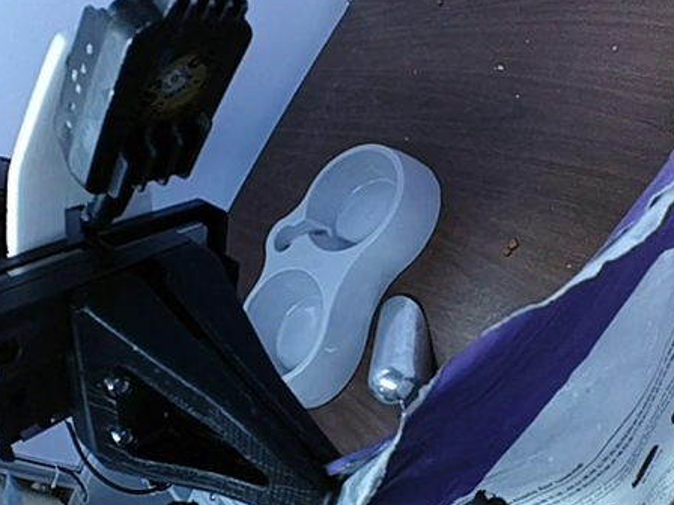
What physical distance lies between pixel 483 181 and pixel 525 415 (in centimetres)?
41.9

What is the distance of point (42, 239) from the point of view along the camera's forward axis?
133mm

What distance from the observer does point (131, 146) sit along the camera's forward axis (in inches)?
4.46

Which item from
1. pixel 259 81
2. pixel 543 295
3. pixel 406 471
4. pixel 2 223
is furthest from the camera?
pixel 259 81

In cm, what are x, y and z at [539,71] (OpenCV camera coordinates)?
(22.5, -20.0, 51.2)

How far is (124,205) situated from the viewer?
5.35 inches

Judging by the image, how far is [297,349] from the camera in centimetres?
56.5

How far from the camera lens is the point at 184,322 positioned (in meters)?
0.13

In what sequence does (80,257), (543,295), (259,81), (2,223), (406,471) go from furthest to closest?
1. (259,81)
2. (543,295)
3. (2,223)
4. (80,257)
5. (406,471)

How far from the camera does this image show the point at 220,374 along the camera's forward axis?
123mm

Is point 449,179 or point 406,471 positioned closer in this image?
point 406,471

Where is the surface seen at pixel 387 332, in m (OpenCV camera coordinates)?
(0.048, 0.076, 0.477)

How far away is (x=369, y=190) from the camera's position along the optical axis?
1.906 feet

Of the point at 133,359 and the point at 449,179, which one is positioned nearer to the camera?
the point at 133,359

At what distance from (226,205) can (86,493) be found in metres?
0.55

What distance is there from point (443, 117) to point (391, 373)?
30.6 cm

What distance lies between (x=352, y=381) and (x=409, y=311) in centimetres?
9.3

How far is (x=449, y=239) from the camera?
1.650ft

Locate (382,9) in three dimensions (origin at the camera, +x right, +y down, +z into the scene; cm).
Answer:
(7.5, -38.8, 75.4)

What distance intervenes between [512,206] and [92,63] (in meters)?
0.44

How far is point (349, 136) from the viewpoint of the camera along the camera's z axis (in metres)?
0.67

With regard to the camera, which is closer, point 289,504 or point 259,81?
point 289,504

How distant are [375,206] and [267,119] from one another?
0.32 m
